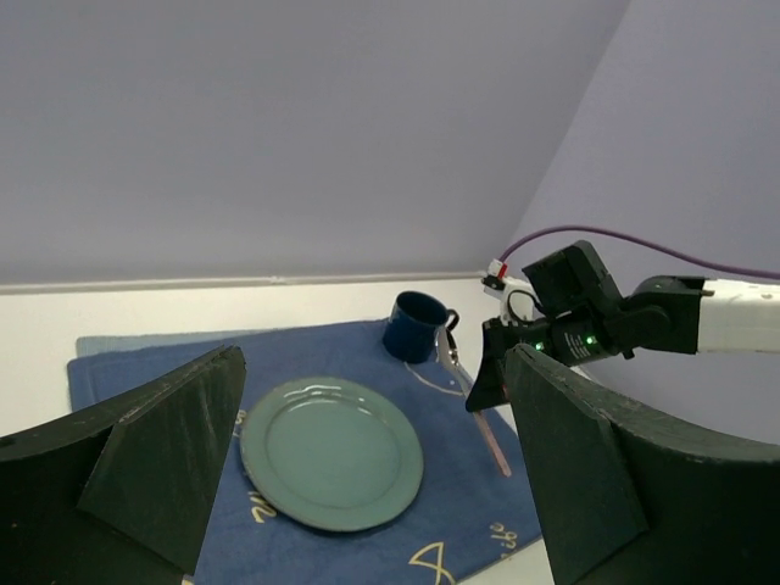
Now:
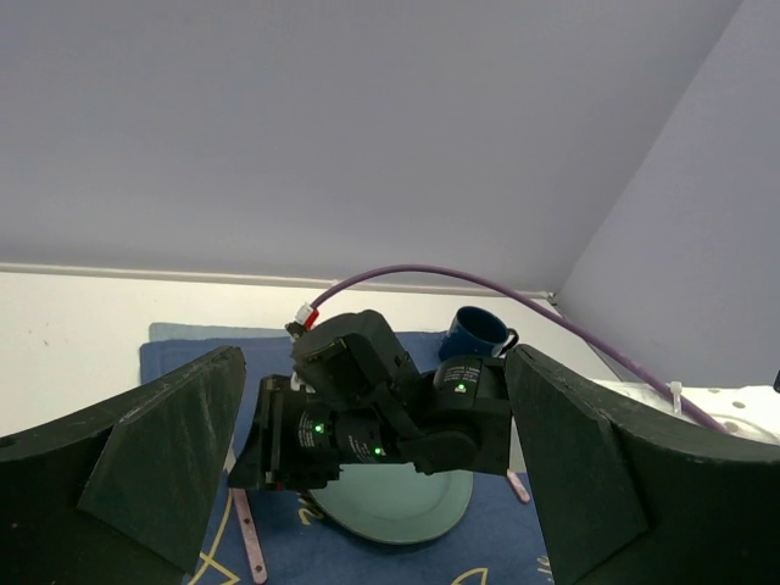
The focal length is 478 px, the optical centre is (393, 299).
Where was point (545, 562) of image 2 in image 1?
[498, 529]
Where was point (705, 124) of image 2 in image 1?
[615, 100]
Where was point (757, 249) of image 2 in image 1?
[669, 214]
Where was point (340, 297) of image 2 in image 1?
[278, 294]
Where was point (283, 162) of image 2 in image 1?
[205, 160]
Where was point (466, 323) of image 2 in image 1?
[406, 308]
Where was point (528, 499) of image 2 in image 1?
[480, 470]
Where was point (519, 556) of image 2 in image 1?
[473, 526]
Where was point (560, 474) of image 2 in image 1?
on the gripper
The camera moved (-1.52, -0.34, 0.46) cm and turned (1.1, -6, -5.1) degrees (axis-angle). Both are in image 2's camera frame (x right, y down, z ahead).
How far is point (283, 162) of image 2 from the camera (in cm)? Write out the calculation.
Same point in image 1: (205, 160)
Lens distortion: small
Without the rotation = (205, 160) rotated by (-1.1, 6, 5.1) degrees = (274, 161)
Disparity in x = 274 - 283 = -9 px, too small to triangulate
Depth by eye ≈ 69.5 cm
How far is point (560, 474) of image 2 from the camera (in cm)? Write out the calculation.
Same point in image 1: it moves with the camera, so can't triangulate
Depth by eye ≈ 10.5 cm
